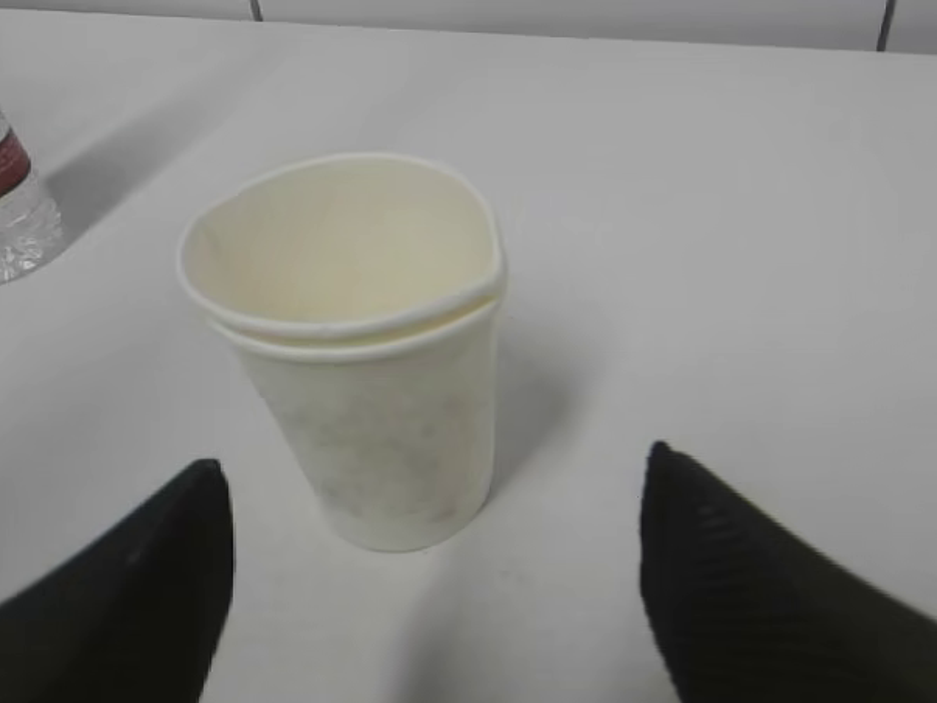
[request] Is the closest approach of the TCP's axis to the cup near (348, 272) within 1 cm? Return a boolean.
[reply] False
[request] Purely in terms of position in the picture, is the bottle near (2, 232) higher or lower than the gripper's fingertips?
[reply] Higher
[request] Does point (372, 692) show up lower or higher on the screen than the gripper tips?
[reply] Lower
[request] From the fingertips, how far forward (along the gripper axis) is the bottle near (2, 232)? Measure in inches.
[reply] Approx. 9.2 in
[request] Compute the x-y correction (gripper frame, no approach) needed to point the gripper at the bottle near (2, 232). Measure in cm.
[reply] 18.7 cm left, 2.2 cm down
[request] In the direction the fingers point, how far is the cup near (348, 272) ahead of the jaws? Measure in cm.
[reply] Approx. 10.5 cm
